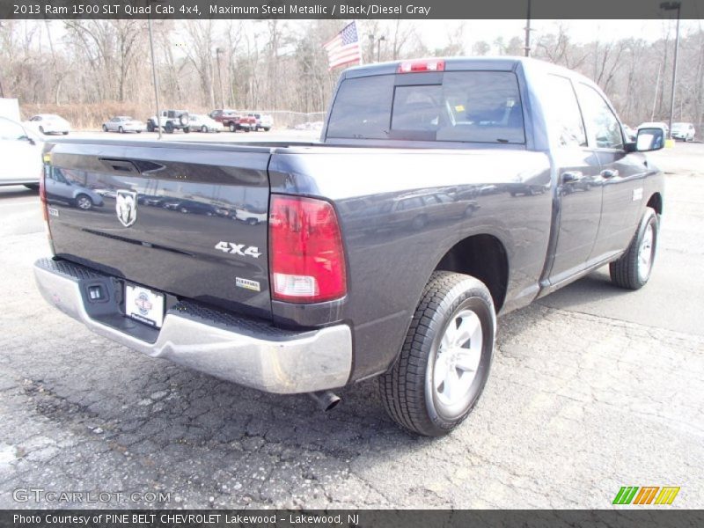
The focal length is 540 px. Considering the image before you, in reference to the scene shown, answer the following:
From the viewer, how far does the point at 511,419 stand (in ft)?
9.46

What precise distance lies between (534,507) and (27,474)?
7.27 ft

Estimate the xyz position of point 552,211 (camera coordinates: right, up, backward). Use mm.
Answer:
(1231, 322, -3295)

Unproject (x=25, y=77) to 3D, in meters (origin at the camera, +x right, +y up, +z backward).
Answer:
(-34.56, 19.77, -56.62)

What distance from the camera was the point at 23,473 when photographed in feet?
7.88

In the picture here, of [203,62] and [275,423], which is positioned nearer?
[275,423]

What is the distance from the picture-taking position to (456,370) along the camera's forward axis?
2.83m

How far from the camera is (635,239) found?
15.9 ft

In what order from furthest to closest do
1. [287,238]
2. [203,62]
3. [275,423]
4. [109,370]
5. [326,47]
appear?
[203,62] > [326,47] > [109,370] > [275,423] > [287,238]

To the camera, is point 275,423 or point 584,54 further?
point 584,54

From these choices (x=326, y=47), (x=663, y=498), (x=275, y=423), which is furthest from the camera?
(x=326, y=47)

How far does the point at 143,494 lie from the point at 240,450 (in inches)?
18.7

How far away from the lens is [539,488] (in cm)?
233

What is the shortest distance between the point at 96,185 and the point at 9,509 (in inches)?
57.5

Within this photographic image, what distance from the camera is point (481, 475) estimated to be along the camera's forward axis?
7.94 ft

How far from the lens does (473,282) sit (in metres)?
2.69

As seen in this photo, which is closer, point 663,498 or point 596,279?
point 663,498

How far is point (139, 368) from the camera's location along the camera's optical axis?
346 centimetres

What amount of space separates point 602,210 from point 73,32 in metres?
69.5

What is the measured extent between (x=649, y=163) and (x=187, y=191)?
435cm

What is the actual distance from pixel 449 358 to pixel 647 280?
3648mm

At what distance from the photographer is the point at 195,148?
2188 millimetres

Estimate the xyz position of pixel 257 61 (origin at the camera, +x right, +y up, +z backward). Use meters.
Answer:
(-13.42, 28.78, -76.00)
